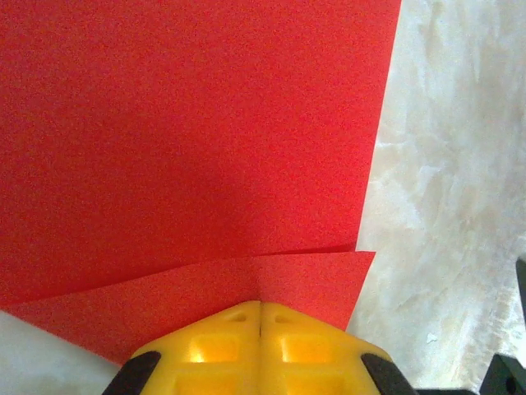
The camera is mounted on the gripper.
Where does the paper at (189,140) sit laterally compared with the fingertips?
left 0.016 m
